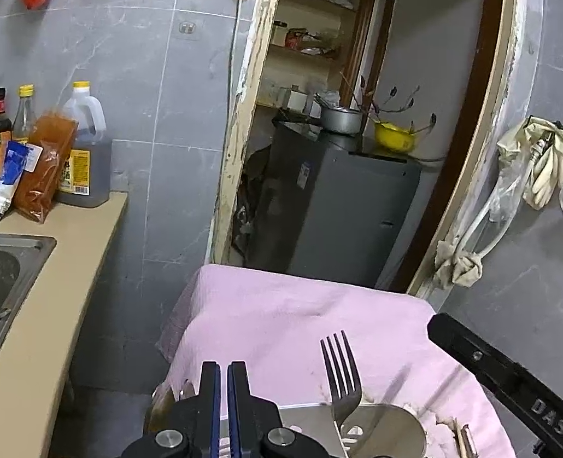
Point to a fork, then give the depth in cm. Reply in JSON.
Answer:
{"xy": [340, 380], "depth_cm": 20.5}

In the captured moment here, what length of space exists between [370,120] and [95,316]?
4.344 ft

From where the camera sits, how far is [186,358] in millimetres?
363

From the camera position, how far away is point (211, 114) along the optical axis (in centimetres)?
67.2

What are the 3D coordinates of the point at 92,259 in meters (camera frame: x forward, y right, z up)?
(0.452, -0.284, -0.039)

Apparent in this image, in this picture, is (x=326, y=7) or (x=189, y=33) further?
(x=326, y=7)

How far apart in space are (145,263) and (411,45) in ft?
5.20

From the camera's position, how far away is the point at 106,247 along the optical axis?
497 millimetres

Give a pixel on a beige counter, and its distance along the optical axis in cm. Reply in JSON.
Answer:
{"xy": [53, 341], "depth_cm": 29.7}

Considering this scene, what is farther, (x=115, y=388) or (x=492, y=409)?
(x=115, y=388)

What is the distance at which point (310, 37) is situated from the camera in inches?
71.67

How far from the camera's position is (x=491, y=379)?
0.422 feet

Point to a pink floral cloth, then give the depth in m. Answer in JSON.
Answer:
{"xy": [281, 309], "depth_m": 0.473}

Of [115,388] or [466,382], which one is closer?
[466,382]

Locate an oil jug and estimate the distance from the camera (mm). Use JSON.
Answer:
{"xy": [82, 150], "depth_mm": 534}

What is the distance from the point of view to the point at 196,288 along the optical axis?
0.48 m

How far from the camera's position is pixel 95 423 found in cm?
82.9

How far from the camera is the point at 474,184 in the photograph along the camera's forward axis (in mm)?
917

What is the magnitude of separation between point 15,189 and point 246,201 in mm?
1379

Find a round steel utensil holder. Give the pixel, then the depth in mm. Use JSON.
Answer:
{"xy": [403, 429], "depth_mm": 208}

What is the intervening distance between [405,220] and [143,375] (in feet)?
3.96

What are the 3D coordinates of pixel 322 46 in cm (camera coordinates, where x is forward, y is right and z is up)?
(185.4, 29.0, 112.3)
